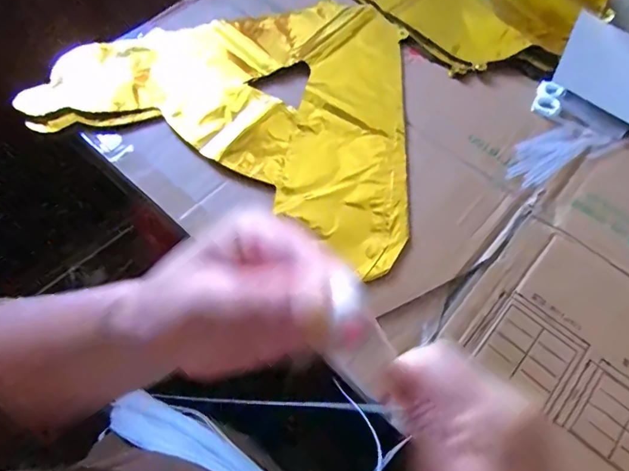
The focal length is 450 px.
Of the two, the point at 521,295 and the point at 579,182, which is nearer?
the point at 521,295

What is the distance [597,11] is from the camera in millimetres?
582

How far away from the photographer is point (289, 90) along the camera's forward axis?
1.648 ft

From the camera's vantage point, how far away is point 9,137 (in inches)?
18.35

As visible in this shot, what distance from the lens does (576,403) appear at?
349mm

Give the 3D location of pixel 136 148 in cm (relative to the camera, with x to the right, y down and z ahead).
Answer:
(-18.8, -9.2, 48.5)

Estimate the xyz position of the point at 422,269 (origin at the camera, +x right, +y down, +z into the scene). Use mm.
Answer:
(99, 31, 402)

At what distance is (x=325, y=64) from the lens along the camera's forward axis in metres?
0.517

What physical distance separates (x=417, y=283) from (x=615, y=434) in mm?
193

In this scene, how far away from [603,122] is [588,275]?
0.674 feet

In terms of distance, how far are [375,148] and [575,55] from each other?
28.5cm

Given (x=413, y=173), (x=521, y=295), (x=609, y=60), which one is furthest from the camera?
(x=609, y=60)

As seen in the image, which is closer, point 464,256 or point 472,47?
point 464,256

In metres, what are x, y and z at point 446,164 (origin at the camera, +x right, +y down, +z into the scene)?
(0.138, -0.073, 0.462)

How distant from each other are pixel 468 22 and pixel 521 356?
422 millimetres

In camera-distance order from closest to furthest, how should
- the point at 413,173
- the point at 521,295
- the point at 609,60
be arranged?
the point at 521,295 → the point at 413,173 → the point at 609,60

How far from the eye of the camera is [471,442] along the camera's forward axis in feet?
0.614

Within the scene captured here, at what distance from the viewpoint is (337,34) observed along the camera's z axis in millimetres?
543

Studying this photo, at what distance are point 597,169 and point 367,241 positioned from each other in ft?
0.897

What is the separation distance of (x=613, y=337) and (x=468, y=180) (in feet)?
0.635

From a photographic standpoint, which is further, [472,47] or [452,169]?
[472,47]

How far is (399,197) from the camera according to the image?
436 millimetres

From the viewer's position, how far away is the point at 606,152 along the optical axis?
18.98 inches
